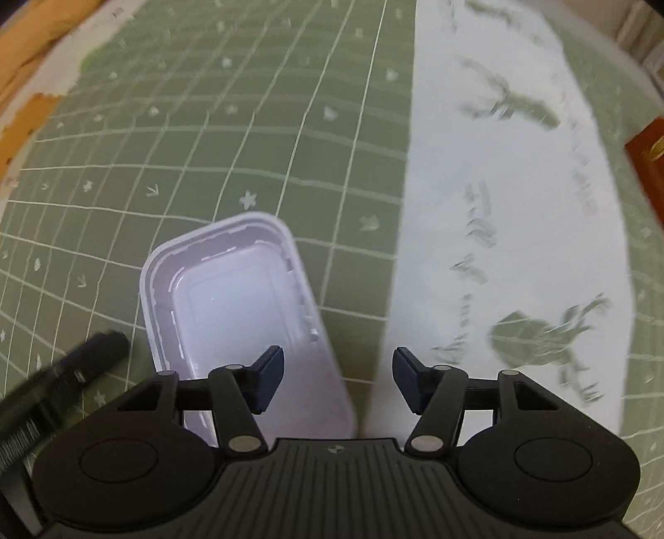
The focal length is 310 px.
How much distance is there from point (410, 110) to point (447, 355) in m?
0.235

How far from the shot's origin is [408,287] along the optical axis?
0.766ft

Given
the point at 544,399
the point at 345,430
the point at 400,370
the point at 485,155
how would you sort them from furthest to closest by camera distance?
the point at 485,155
the point at 345,430
the point at 400,370
the point at 544,399

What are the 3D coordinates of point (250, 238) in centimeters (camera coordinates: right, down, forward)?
(-6.2, -2.9, 21.6)

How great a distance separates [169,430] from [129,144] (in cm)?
32.5

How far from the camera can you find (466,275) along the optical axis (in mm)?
238

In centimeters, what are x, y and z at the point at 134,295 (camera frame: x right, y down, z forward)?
(-16.9, 1.4, 21.9)

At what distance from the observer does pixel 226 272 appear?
0.228 metres

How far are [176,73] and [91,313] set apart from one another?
29.3 cm

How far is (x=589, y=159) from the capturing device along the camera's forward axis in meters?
0.283

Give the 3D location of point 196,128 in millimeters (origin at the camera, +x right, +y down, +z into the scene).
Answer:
(-139, -149, 259)

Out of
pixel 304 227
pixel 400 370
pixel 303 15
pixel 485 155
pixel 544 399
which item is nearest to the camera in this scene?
pixel 544 399

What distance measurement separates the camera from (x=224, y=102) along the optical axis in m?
0.268

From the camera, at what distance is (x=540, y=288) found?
23.8 cm

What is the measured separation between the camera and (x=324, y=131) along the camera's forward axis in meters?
0.261

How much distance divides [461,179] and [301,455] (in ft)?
0.892

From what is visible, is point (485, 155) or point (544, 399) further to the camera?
point (485, 155)

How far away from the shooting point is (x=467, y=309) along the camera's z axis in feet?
0.760

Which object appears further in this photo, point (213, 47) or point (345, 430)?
point (213, 47)

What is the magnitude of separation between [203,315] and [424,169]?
0.223 m

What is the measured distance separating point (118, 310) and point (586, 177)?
0.521m

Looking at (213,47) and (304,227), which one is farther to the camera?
(213,47)

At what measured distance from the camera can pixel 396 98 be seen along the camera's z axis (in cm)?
27.8
